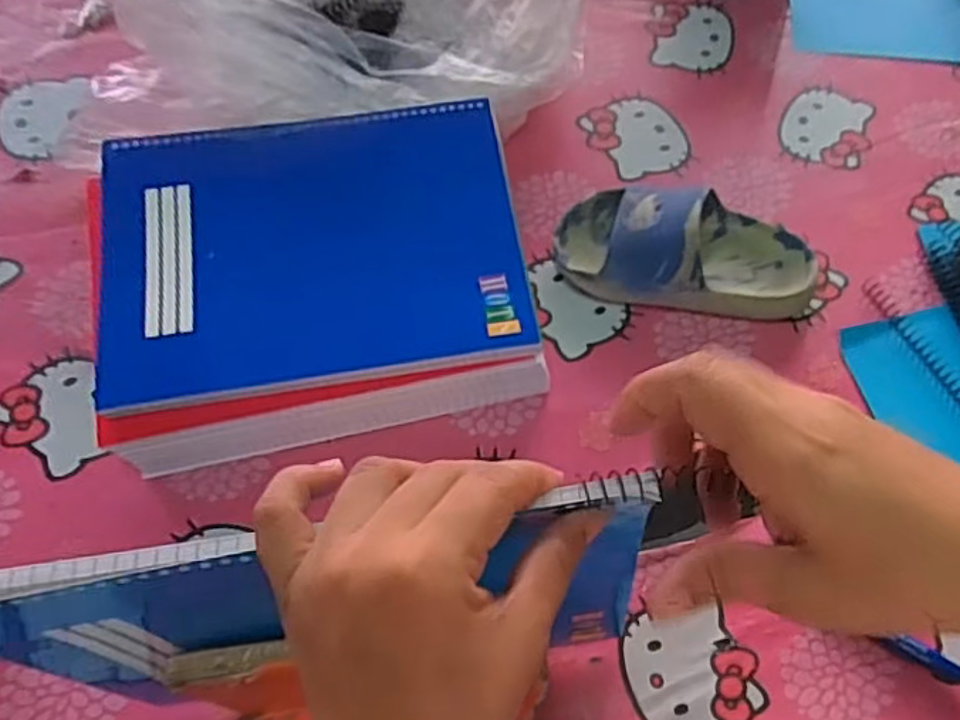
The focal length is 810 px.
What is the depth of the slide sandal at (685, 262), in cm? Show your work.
Opposite edges: (554, 235), (818, 268)
True span: about 18.0 cm
Span in pixels = sqrt((818 - 554)^2 + (268 - 235)^2) = 266 px
Distance = focal length * true span / span in pixels = 810 * 18.0 / 266 = 54.8 cm
